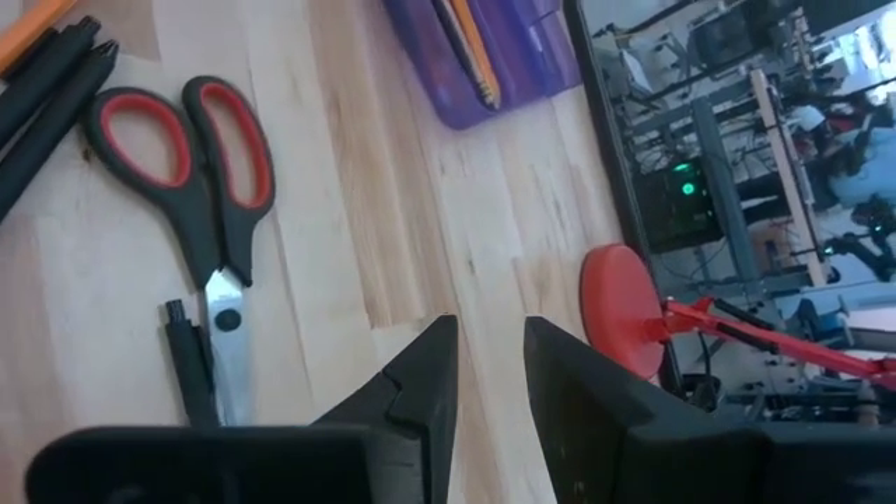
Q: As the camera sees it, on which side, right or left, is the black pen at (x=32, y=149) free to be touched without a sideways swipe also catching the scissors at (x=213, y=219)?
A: Left.
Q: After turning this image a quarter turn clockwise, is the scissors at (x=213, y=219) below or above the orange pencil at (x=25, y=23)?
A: Below.
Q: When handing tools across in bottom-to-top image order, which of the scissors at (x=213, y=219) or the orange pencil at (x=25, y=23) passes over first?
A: The scissors.
